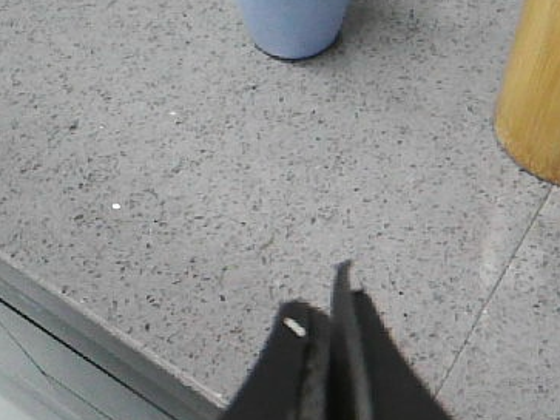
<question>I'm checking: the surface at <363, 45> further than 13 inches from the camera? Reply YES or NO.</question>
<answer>YES</answer>
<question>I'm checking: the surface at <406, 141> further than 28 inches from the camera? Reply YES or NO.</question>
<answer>NO</answer>
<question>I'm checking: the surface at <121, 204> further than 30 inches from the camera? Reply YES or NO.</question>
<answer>NO</answer>
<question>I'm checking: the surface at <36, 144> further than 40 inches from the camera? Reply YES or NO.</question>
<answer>NO</answer>
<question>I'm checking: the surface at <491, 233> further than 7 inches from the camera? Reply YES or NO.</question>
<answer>YES</answer>
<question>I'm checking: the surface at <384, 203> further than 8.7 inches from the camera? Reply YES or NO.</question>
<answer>YES</answer>
